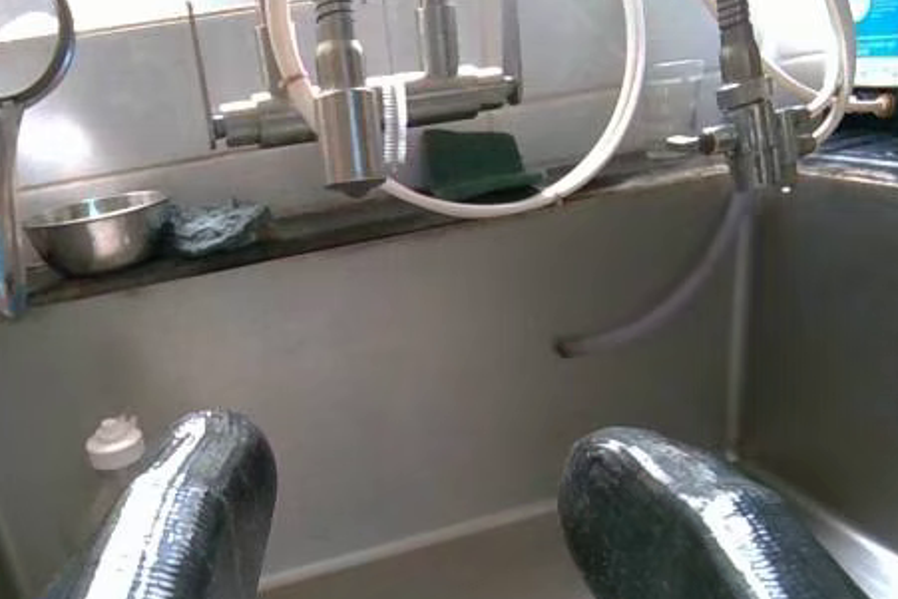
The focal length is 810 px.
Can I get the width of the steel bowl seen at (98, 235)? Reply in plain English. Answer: Probably around 7.7 centimeters.
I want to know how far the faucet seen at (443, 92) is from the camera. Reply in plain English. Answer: Looks like 48.7 centimeters.
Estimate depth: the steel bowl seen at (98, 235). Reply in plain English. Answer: Roughly 45.3 centimeters.
